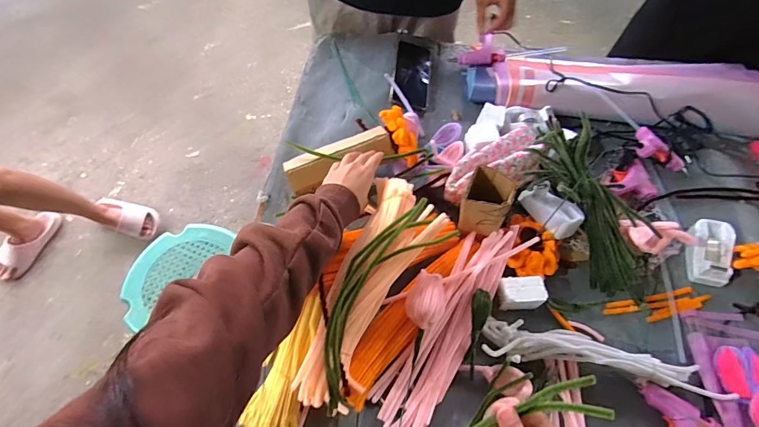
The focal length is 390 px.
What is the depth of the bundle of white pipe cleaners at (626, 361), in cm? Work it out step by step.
Endpoints: (483, 346), (739, 397)
Real span: about 37.1 cm
Span in pixels = sqrt((739 - 483)^2 + (397 - 346)^2) = 261 px
Depth = focal length * real span / span in pixels = 390 * 37.1 / 261 = 55.4 cm
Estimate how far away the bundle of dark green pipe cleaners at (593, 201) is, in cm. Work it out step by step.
Endpoints: (552, 122), (643, 296)
Real span: about 30.9 cm
Span in pixels = sqrt((643 - 552)^2 + (296 - 122)^2) = 196 px
Depth = focal length * real span / span in pixels = 390 * 30.9 / 196 = 61.5 cm
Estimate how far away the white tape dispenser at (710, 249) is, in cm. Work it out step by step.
Endpoints: (711, 219), (711, 286)
Real span: about 10.9 cm
Span in pixels = 286 - 219 = 67 px
Depth = focal length * real span / span in pixels = 390 * 10.9 / 67 = 63.4 cm
